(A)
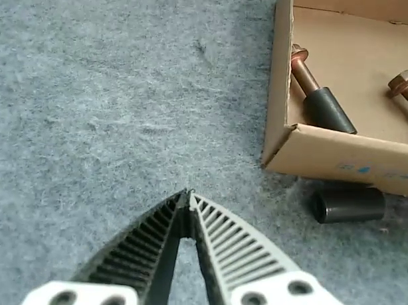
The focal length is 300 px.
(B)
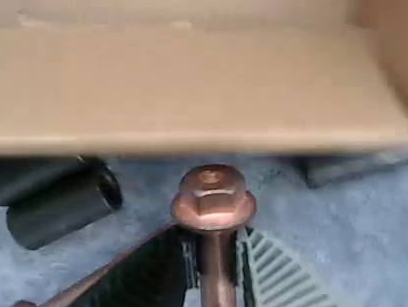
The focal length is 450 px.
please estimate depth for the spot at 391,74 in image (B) The camera is 0.113 meters from the spot at 391,74 in image (B).
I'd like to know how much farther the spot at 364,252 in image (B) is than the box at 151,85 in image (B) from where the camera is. Depth difference is 0.054 meters.
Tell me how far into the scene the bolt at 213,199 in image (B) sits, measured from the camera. I'd estimate 0.111 meters.
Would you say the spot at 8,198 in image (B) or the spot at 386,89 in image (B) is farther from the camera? It's the spot at 8,198 in image (B).
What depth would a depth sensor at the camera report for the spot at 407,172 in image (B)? The depth is 0.157 meters.
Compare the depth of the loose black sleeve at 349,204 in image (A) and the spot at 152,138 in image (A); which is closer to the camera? The loose black sleeve at 349,204 in image (A) is closer.
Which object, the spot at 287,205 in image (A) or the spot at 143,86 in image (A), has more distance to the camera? My answer is the spot at 143,86 in image (A).
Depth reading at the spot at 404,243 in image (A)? Around 0.166 meters.
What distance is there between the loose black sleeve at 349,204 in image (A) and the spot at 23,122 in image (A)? About 0.198 meters.
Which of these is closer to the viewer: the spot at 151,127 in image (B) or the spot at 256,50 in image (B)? That's the spot at 151,127 in image (B).
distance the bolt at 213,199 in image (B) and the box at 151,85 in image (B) About 0.032 meters.
